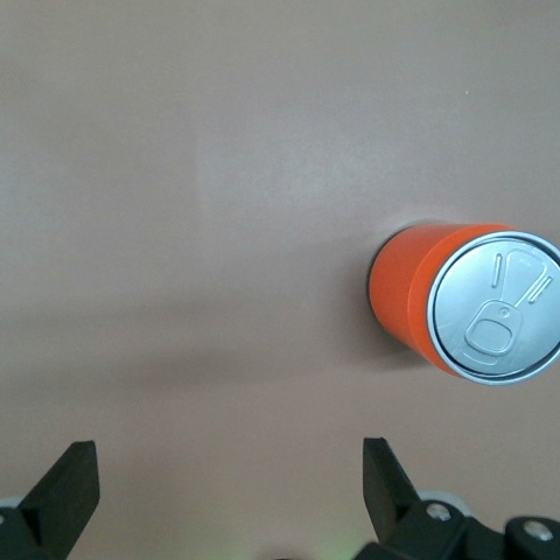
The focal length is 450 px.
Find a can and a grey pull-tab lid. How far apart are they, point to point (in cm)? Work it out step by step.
Can: at (480, 296), depth ~ 46.7 cm
Grey pull-tab lid: at (505, 294), depth ~ 46.8 cm
Offset across the image ~ 2.7 cm
Depth offset = 46.8 - 46.7 = 0.1 cm
Total distance = sqrt(offset across the image**2 + depth offset**2) = sqrt(2.7**2 + 0.1**2) = 2.7 cm
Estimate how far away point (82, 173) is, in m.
0.64
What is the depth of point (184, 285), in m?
0.67
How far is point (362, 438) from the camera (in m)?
0.70
